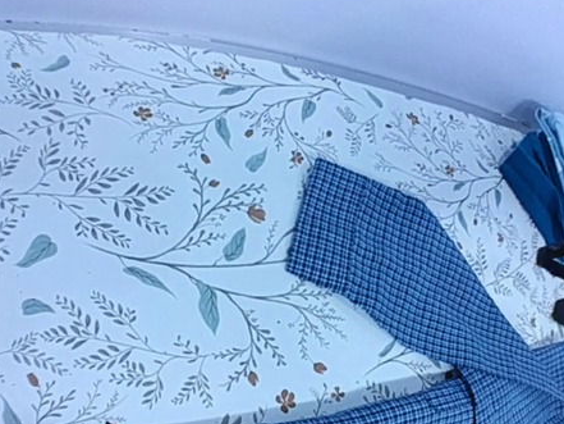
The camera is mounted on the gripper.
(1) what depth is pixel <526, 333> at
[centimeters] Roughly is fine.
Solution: 45 centimeters.
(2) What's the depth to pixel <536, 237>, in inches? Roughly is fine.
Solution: 21 inches.
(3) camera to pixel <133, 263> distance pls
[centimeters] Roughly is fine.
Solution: 30 centimeters.
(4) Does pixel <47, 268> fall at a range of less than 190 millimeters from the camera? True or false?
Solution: False.
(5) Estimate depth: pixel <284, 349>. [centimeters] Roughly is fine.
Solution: 32 centimeters.
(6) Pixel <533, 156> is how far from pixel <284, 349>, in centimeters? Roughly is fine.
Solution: 48 centimeters.
